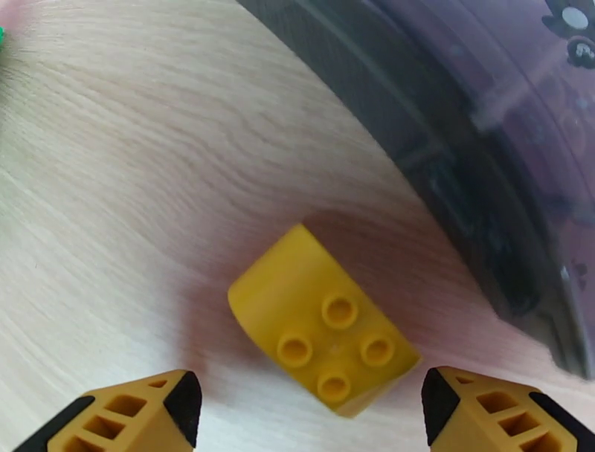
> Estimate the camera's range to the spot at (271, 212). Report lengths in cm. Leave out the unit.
10.0
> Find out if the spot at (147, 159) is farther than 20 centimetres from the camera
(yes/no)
no
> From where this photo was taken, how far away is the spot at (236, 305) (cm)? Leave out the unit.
8.9
